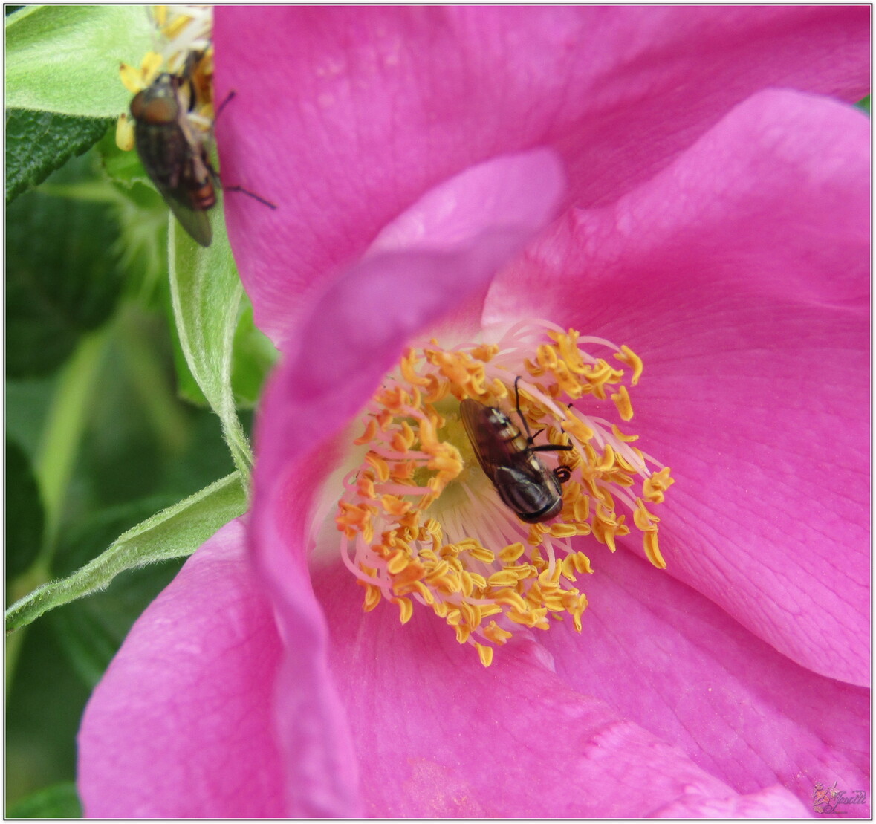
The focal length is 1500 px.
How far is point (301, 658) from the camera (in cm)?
7.5
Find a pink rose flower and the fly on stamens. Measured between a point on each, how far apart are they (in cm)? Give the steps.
Pink rose flower: pixel (618, 264), depth ~ 9.3 cm
Fly on stamens: pixel (515, 461), depth ~ 9.9 cm
Difference in the image plane ~ 1.4 cm
Depth difference = 9.9 - 9.3 = 0.6 cm
Total distance = sqrt(difference in the image plane**2 + depth difference**2) = sqrt(1.4**2 + 0.6**2) = 1.5 cm
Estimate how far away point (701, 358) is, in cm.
9.9
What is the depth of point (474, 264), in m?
0.07
